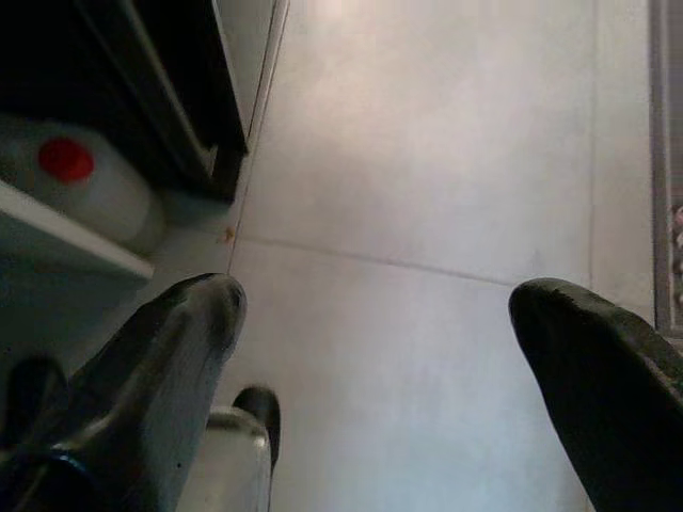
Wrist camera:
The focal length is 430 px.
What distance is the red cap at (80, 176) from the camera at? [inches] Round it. about 17 in
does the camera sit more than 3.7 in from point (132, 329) no
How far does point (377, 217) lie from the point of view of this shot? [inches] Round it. about 26 in
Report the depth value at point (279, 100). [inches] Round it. about 27 in
